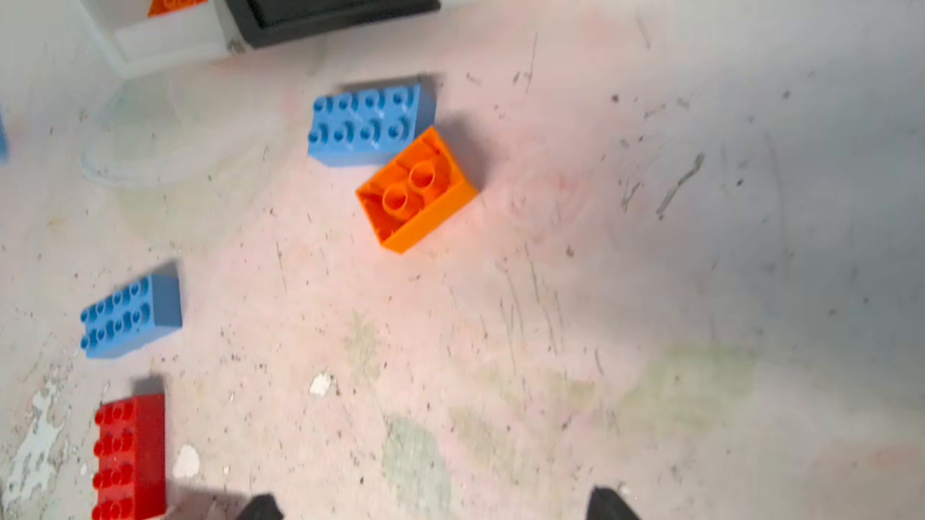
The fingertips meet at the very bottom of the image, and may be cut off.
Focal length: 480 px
**Sideways distance, fingertips to the small blue brick at column 372, row 123?
1. left by 25 mm 2. right by 25 mm**
1. left by 25 mm

**What's the hand-relative offset to the orange brick at column 420, row 188, in mm?**
Left by 1 mm, up by 6 mm, forward by 147 mm

**The small blue brick at column 372, row 123: still ahead of the fingertips after they advance 72 mm in the direction they face?
1. No 2. Yes**
2. Yes

**vertical offset, wrist-cam image, gripper line to the small blue brick at column 372, row 123
1. up by 27 mm 2. down by 27 mm**
1. up by 27 mm

